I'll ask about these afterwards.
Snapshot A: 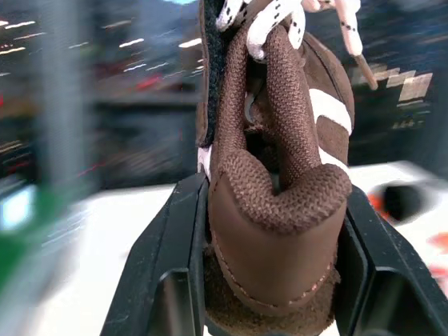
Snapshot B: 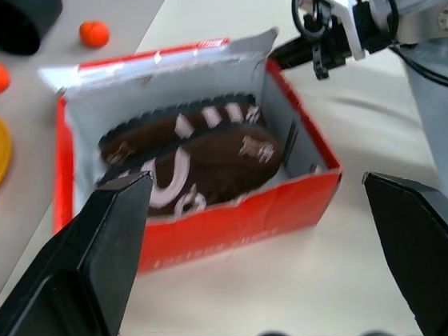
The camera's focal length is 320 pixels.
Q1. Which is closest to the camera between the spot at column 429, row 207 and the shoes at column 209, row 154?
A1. The spot at column 429, row 207

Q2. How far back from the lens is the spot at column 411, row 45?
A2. 318mm

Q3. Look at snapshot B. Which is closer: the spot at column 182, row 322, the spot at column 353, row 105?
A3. The spot at column 182, row 322

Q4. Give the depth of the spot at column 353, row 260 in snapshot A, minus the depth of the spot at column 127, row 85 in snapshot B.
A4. -217mm

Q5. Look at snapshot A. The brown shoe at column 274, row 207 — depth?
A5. 59mm

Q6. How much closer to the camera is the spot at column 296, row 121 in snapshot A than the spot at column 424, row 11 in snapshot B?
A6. 194mm

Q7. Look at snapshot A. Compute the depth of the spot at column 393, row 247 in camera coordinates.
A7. 65mm

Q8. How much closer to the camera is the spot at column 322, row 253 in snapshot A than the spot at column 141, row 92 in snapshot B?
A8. 227mm

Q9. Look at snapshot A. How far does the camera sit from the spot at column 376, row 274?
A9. 61mm

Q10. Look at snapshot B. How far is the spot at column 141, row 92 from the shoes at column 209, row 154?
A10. 93mm

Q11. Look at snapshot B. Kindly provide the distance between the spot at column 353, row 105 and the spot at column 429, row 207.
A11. 337mm

